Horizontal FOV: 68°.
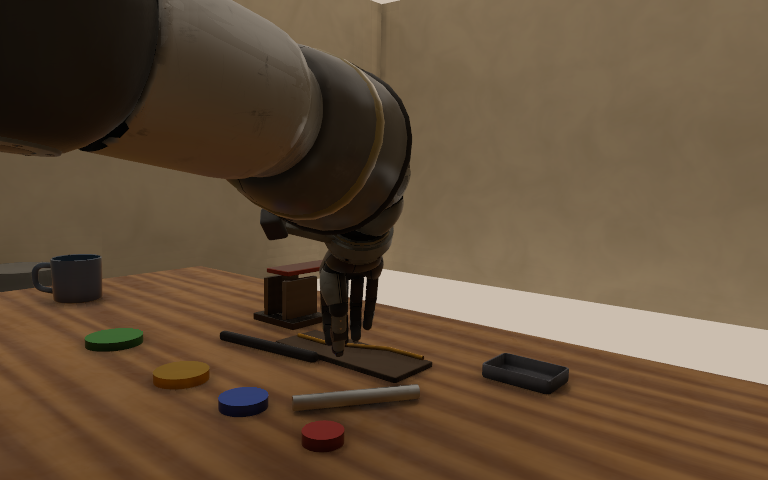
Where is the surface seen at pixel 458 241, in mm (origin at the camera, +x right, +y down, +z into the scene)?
(681, 14, 5209)

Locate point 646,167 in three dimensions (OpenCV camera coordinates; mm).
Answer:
(1907, -527, 4143)

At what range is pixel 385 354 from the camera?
0.767 m

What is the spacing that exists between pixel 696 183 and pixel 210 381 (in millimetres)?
4075

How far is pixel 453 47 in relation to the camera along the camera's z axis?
5078 millimetres

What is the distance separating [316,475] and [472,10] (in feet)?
16.489

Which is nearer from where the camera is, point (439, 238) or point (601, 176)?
point (601, 176)

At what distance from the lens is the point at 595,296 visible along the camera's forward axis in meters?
4.455

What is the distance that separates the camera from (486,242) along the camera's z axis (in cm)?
502.7

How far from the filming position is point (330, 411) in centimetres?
60.2

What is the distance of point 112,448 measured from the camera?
514 millimetres

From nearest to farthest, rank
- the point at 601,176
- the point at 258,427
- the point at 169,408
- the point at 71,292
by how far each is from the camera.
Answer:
the point at 258,427
the point at 169,408
the point at 71,292
the point at 601,176

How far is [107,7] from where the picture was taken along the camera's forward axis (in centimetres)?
17.3

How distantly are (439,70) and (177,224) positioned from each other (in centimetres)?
268.7

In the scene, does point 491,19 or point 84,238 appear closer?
point 84,238

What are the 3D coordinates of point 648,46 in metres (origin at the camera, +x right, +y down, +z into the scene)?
(1.888, -1.381, 4.069)

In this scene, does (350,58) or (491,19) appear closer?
(491,19)

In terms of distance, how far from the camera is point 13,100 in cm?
16.7

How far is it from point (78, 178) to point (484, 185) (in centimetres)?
313.5

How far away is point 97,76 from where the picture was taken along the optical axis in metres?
0.178

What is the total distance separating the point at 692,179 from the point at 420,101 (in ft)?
7.997

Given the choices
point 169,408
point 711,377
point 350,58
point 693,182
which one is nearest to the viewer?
point 169,408

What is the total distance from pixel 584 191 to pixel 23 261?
12.679ft
